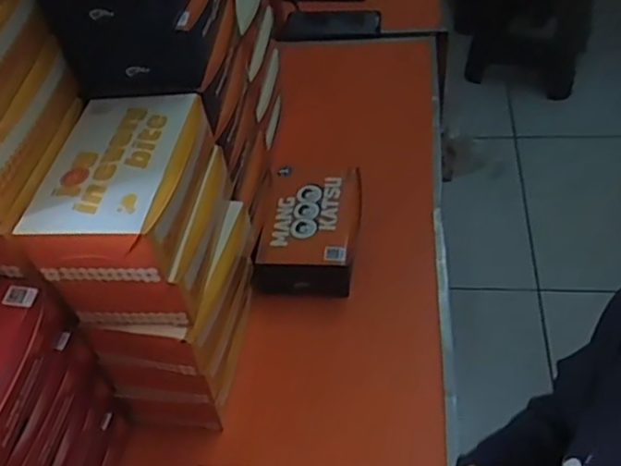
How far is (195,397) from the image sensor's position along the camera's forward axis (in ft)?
2.214

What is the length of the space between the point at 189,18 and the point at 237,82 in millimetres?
258

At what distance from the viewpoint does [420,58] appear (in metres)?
1.258

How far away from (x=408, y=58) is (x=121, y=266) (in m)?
0.868

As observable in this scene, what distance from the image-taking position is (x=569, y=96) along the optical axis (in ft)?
7.955

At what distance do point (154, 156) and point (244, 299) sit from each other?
0.271 m

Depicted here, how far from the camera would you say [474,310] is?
174.9 centimetres

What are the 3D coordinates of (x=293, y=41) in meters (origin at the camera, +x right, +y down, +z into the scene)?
(-0.031, -0.347, 1.203)

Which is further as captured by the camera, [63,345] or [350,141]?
[350,141]

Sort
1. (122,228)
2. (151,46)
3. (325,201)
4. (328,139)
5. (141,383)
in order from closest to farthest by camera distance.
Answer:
(122,228)
(151,46)
(141,383)
(325,201)
(328,139)

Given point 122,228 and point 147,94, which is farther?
point 147,94

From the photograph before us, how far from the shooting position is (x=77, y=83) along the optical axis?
24.29 inches

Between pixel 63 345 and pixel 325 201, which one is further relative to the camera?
pixel 325 201

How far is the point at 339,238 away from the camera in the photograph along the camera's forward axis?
2.665ft

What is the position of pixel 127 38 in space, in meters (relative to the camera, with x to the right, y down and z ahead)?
(-0.159, -0.169, 0.578)

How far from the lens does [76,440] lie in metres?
0.604

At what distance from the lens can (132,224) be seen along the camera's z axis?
19.75 inches

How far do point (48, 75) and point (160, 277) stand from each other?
8.84 inches

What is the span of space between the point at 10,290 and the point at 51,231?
3.20 inches

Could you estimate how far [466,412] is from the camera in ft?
5.695

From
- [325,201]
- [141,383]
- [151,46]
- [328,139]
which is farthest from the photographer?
[328,139]

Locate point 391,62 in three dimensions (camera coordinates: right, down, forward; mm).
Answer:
(152, -320, 1247)

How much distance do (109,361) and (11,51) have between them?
0.984 feet
